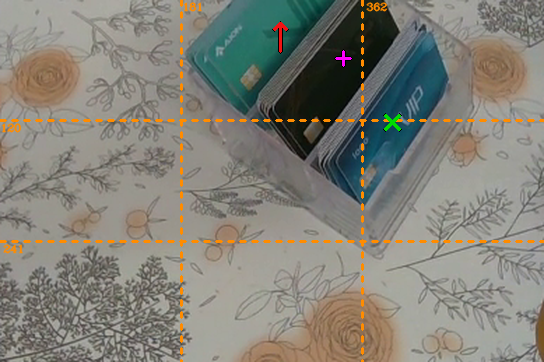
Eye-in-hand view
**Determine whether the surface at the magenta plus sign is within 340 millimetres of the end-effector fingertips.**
yep

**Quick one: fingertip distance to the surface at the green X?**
roughly 183 millimetres

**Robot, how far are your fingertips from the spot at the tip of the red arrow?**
roughly 190 millimetres

